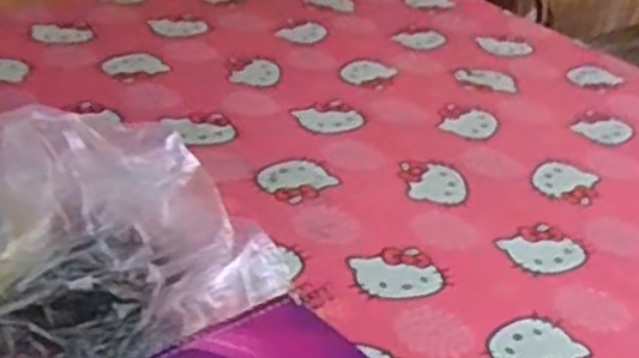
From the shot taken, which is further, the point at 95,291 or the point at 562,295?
the point at 562,295

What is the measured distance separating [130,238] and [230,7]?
0.664m

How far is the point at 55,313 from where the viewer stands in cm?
67.8

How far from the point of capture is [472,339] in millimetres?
742

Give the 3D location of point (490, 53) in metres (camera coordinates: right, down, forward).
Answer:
(0.240, -0.176, 1.280)

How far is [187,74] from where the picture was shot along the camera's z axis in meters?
1.205

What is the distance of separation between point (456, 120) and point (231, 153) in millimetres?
281

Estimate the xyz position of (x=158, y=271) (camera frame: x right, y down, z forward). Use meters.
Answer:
(-0.125, 0.072, 0.722)

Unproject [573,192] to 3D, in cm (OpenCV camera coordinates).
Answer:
(27.2, 1.4, 97.0)

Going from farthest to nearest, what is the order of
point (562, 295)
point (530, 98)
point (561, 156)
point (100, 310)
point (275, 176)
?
1. point (530, 98)
2. point (561, 156)
3. point (275, 176)
4. point (562, 295)
5. point (100, 310)

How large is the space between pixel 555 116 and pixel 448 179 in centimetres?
22.8

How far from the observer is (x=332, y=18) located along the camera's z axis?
135.6 centimetres

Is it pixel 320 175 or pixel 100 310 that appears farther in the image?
pixel 320 175

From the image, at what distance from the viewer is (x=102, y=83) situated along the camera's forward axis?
111.1 cm

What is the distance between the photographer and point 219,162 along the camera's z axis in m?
0.947

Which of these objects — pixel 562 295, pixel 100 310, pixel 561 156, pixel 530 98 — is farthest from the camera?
pixel 530 98

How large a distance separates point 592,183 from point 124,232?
50.8 centimetres

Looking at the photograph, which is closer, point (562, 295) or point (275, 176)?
point (562, 295)

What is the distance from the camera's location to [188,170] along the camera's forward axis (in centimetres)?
83.4

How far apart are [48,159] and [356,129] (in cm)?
38.7

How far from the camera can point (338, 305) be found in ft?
2.481

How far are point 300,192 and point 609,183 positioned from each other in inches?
13.58

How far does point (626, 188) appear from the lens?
0.992 m
